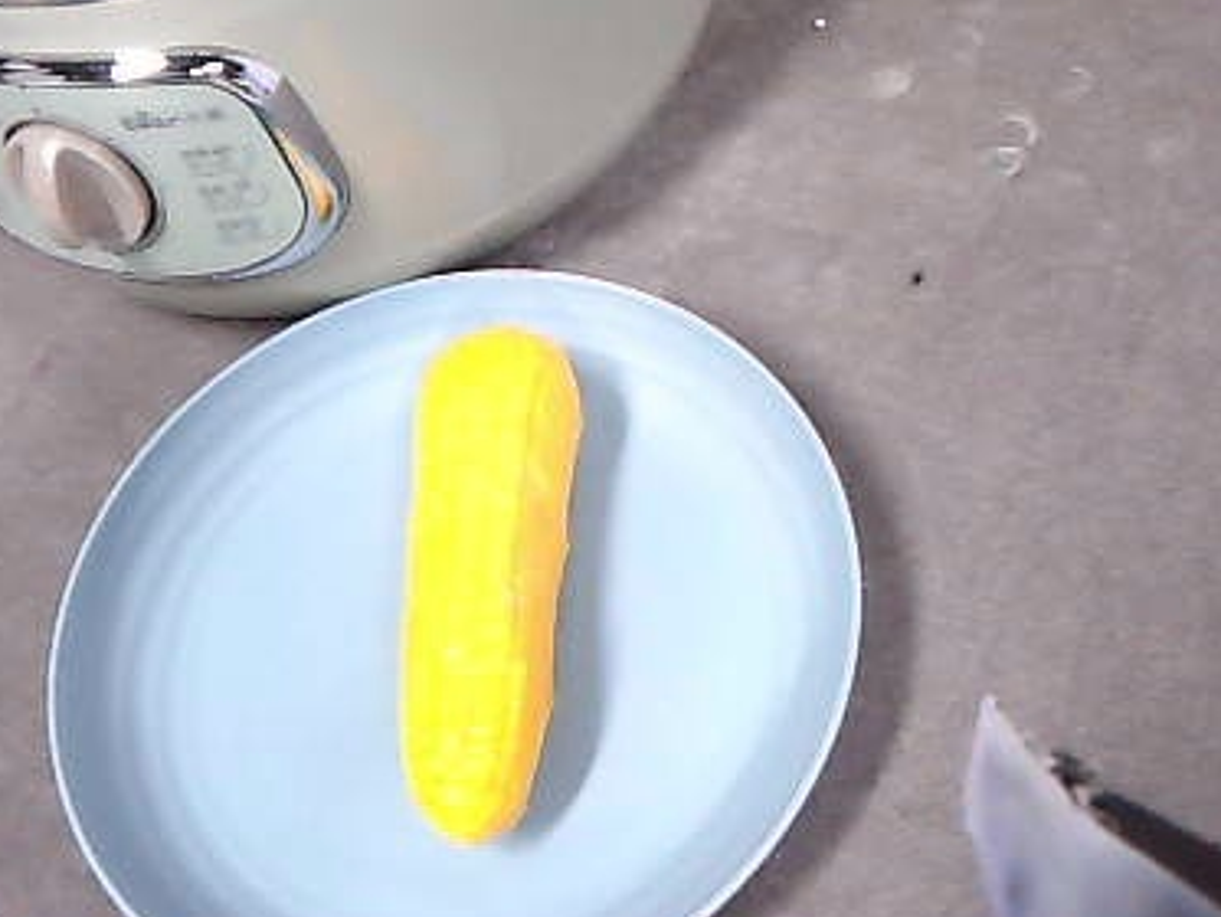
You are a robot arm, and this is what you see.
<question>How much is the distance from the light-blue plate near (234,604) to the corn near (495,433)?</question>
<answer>3.6in.</answer>
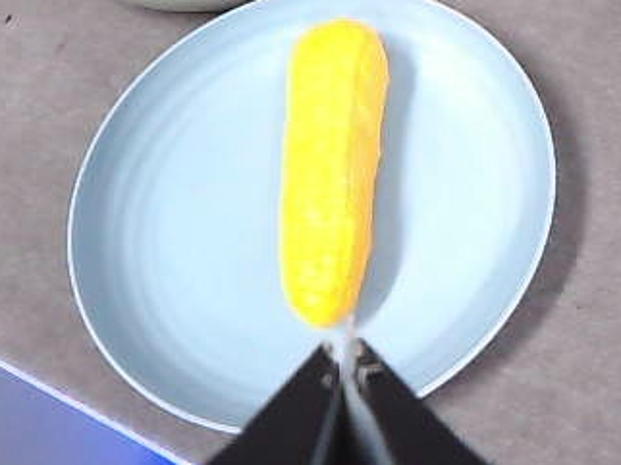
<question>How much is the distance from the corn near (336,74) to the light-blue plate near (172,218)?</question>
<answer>3.9in.</answer>
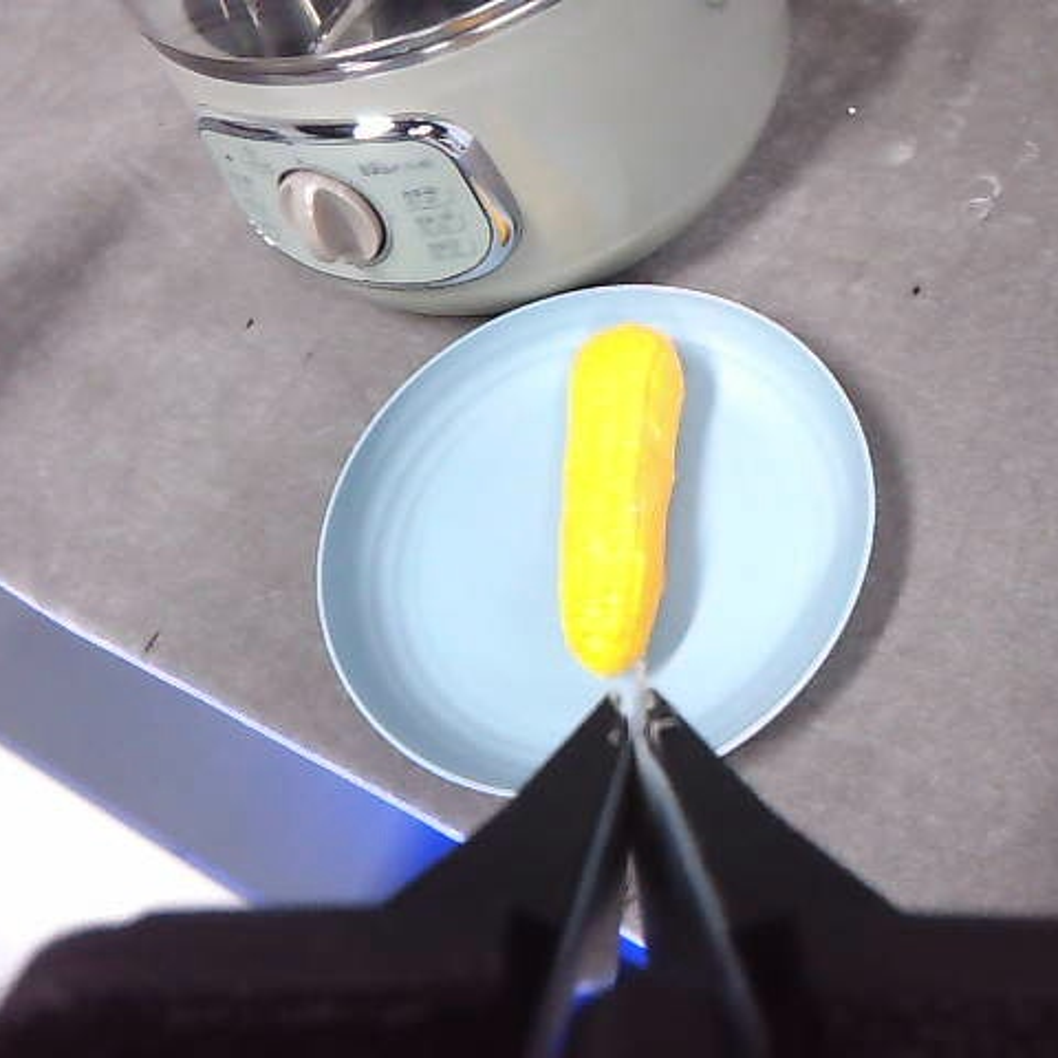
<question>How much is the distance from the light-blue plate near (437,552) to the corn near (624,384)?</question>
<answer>3.9in.</answer>
